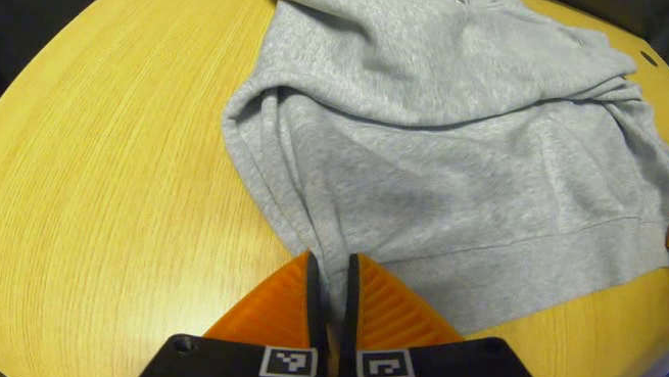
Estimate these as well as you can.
Prompt: Quick sanity check: the point at (566, 95) more than 9.4 cm out from the camera?
1: No
2: Yes
Response: 2

Prompt: is the camera less than 40 cm away from the point at (531, 241)
1: Yes
2: No
Response: 1

Prompt: How long would a straight line from the point at (134, 17) to the point at (566, 95) be?
1: 5.3 cm
2: 10.6 cm
3: 42.8 cm
4: 21.3 cm
Response: 3

Prompt: closer to camera: the point at (282, 133) or the point at (134, 17)?
1: the point at (134, 17)
2: the point at (282, 133)
Response: 2

Prompt: What is the distance between the camera and the point at (315, 133)?
1: 117.5 cm
2: 33.6 cm
3: 17.9 cm
4: 62.8 cm
Response: 3

Prompt: Find the distance between the point at (488, 200) and the point at (282, 133).
1: 101.1 cm
2: 25.4 cm
3: 12.7 cm
4: 50.6 cm
Response: 3

Prompt: I'd like the distance from the camera to the point at (488, 200).
1: 17.3 cm
2: 27.1 cm
Response: 1

